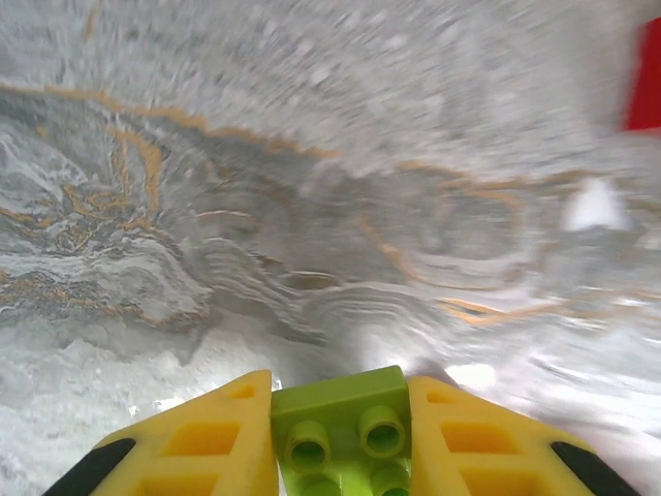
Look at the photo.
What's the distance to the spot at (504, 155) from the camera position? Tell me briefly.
About 120 millimeters from the camera.
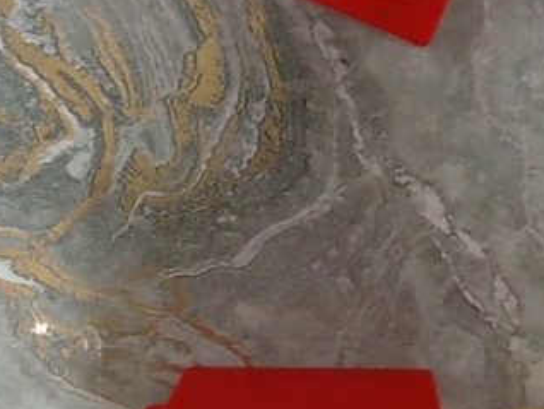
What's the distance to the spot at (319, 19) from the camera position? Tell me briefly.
About 91 millimeters from the camera.
